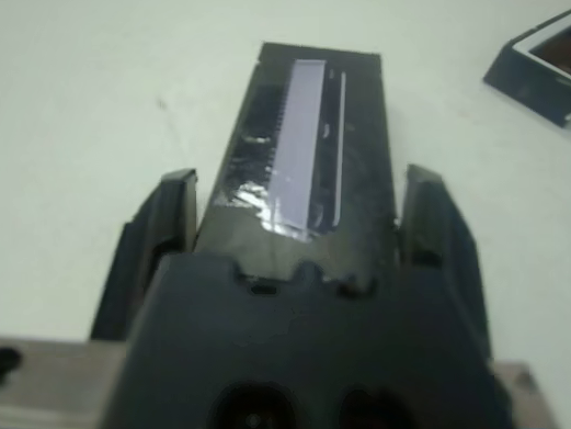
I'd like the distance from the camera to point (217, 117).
Roughly 15.7 cm
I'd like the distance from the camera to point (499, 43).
Roughly 21.2 cm
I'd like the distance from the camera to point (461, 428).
Roughly 4.1 cm
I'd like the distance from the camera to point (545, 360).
Roughly 10.8 cm
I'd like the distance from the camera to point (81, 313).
Roughly 10.6 cm
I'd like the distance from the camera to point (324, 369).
Roughly 4.5 cm
